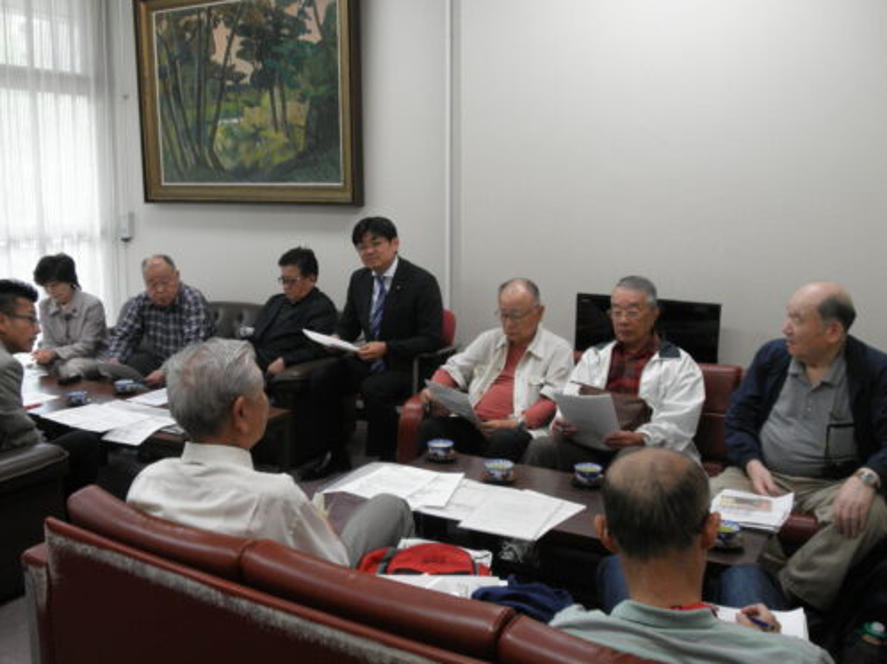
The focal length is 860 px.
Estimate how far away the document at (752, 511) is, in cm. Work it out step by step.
Edges: (711, 507), (791, 512)
True size ≈ 23.0 cm
Size in pixels = √((791 - 711)² + (512 - 507)²) = 80 px
Depth = focal length · true size / size in pixels = 860 · 23.0 / 80 = 247.2 cm
